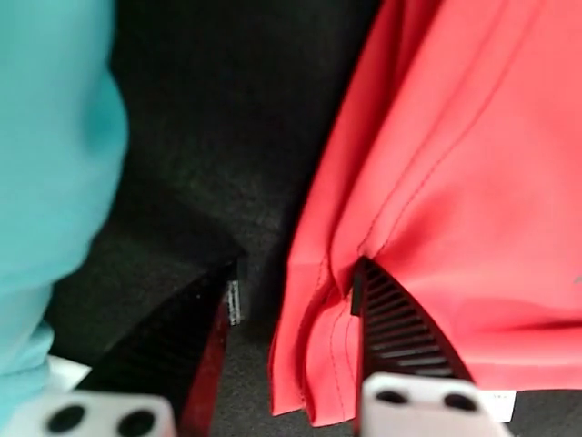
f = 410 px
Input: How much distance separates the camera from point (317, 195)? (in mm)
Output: The depth of point (317, 195) is 126 mm.
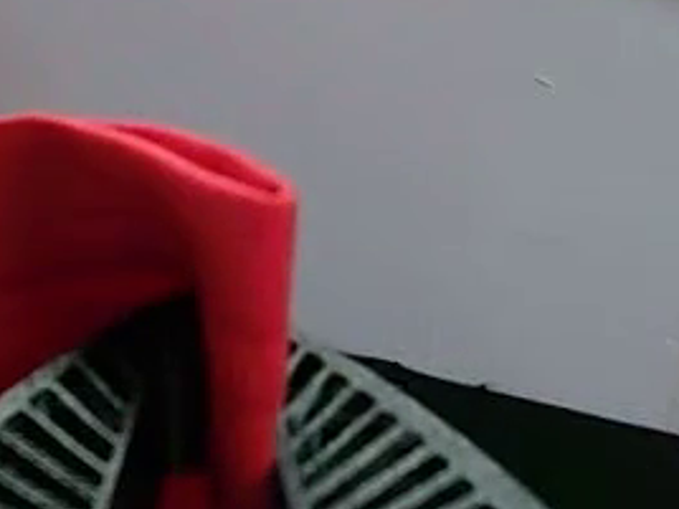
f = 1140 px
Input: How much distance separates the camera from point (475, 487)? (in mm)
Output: The depth of point (475, 487) is 103 mm.
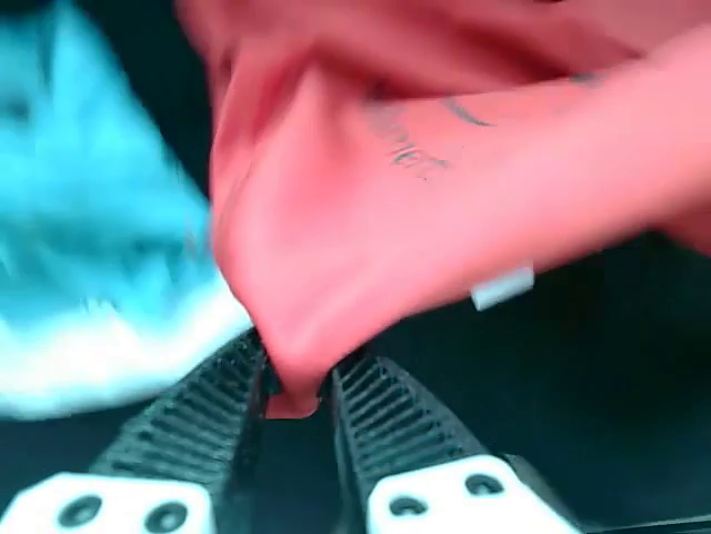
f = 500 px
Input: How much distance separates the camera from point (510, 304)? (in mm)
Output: The depth of point (510, 304) is 266 mm.
